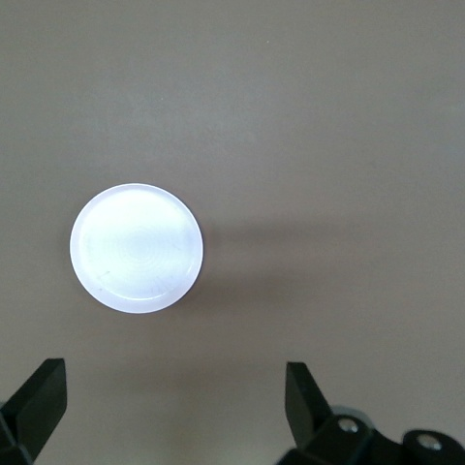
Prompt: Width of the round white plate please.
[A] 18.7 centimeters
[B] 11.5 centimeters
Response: [A] 18.7 centimeters

